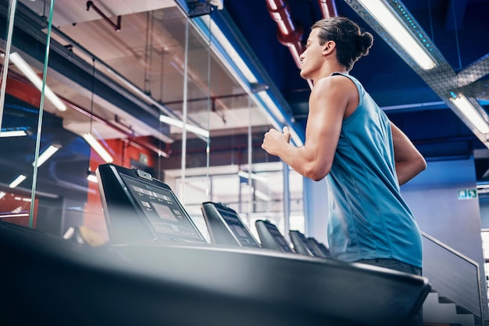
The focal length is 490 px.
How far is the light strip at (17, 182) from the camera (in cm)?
236.3
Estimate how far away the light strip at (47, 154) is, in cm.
484.0
